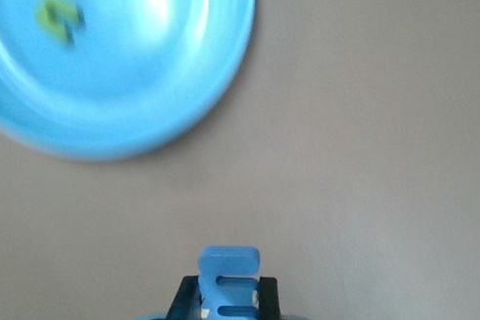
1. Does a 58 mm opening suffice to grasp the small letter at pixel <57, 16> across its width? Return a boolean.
True
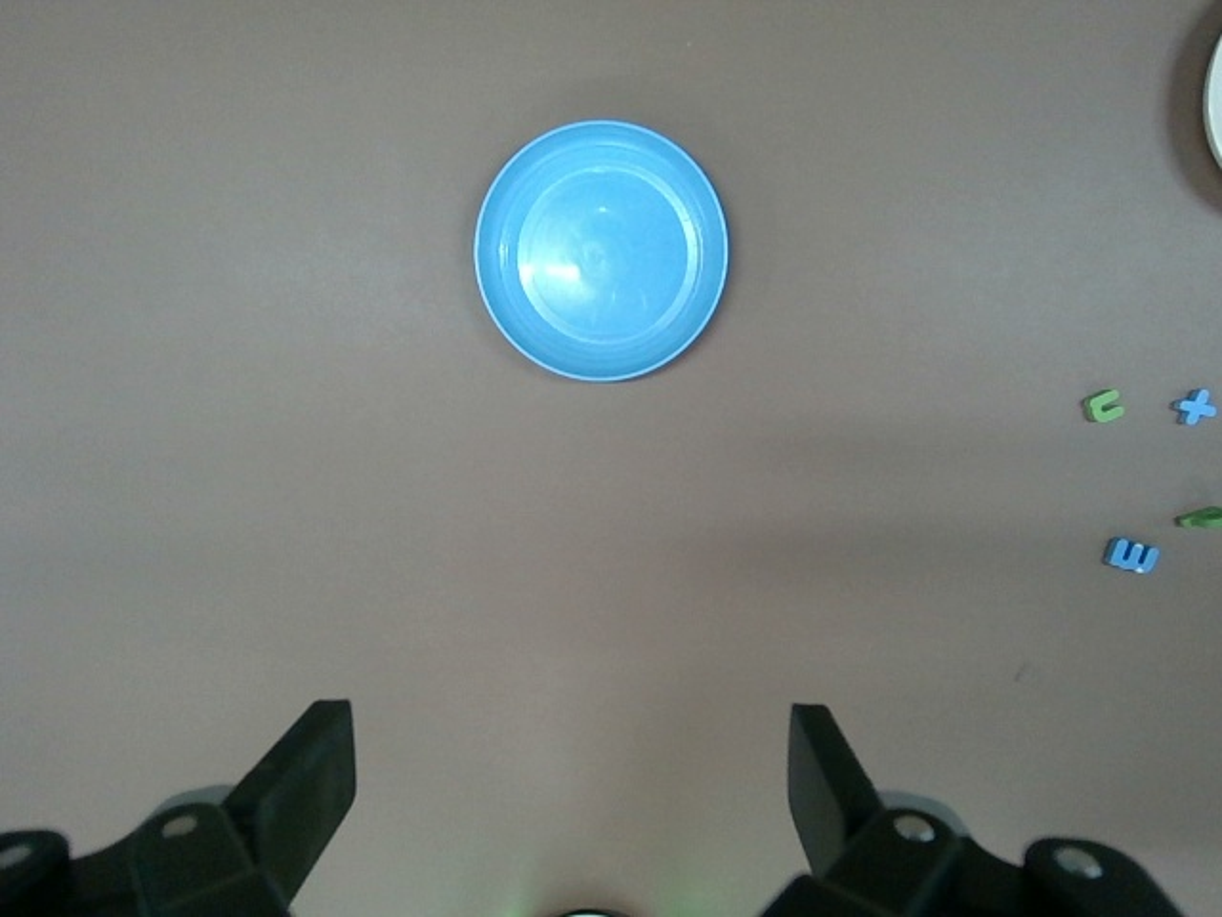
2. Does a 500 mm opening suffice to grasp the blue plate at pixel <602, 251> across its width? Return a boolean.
True
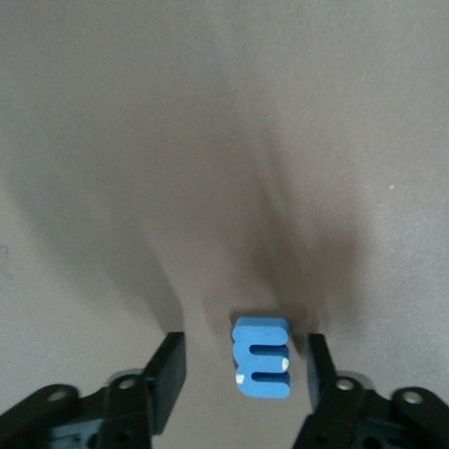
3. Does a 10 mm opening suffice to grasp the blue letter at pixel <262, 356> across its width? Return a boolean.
False
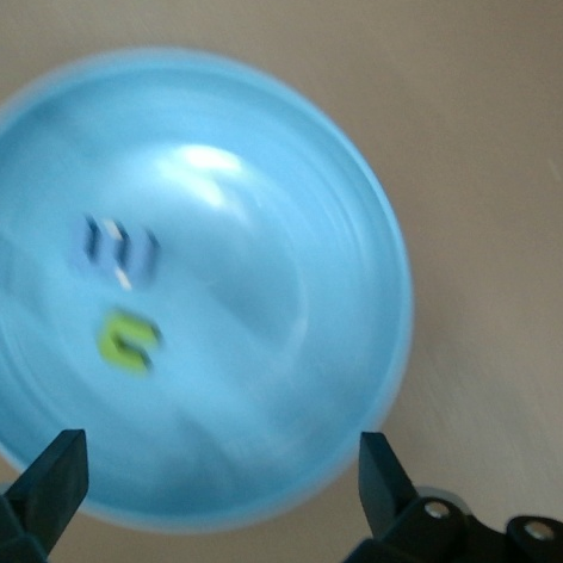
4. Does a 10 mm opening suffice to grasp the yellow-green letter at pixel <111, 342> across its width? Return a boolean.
False
